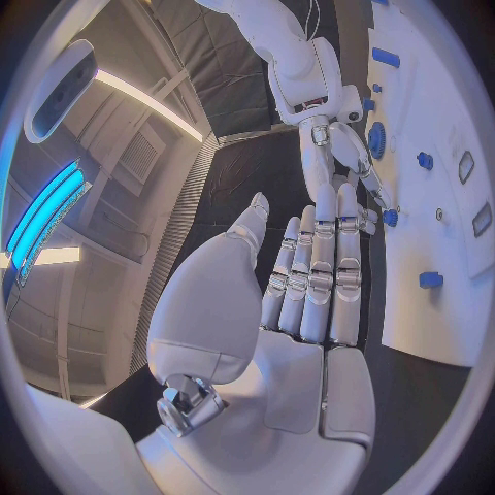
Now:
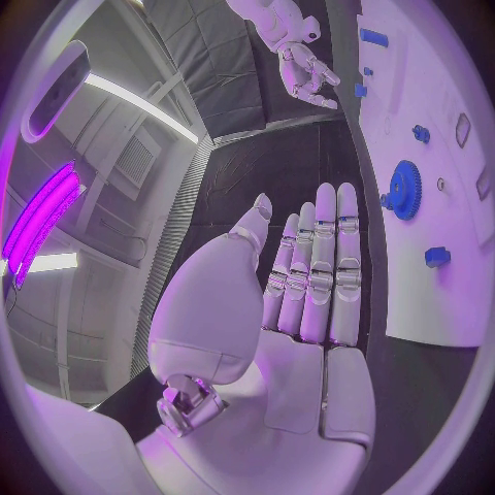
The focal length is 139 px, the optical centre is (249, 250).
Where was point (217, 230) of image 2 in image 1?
[219, 229]
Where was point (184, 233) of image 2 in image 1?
[187, 231]
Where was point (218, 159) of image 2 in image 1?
[222, 158]
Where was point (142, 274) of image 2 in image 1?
[144, 270]
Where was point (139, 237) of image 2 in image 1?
[142, 233]
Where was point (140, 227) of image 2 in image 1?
[143, 223]
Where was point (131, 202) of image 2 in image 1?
[134, 198]
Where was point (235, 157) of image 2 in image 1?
[240, 157]
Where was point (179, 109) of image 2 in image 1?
[185, 107]
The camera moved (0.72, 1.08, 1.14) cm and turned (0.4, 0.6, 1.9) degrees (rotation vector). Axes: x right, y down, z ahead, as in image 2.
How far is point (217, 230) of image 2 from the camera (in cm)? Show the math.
Same point in image 1: (219, 229)
Lens distortion: small
Without the rotation = (219, 229) rotated by (-0.4, -0.6, -1.9) degrees = (217, 231)
Parallax in y = 231 - 230 = 1 px, too small to triangulate
Depth ≈ 102.1 cm
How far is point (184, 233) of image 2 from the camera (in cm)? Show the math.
Same point in image 1: (187, 231)
Lens distortion: small
Without the rotation = (187, 231) rotated by (-0.4, -0.6, -1.9) degrees = (185, 234)
Parallax in x = 185 - 184 = 1 px, too small to triangulate
Depth ≈ 125.3 cm
